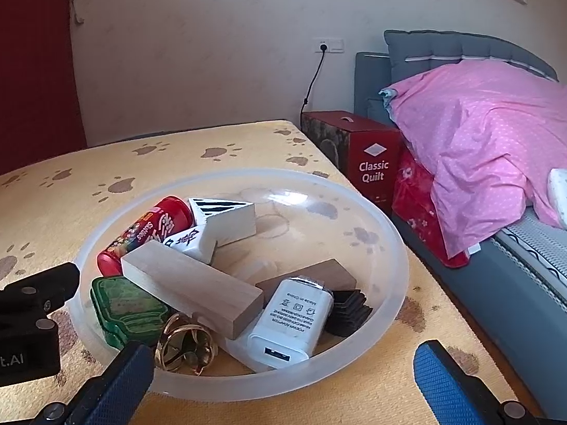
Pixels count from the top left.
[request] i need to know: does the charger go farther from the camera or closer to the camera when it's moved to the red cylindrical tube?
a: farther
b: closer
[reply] a
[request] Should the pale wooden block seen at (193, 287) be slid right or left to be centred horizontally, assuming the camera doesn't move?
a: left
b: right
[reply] b
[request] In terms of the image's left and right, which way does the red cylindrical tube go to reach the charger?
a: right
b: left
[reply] a
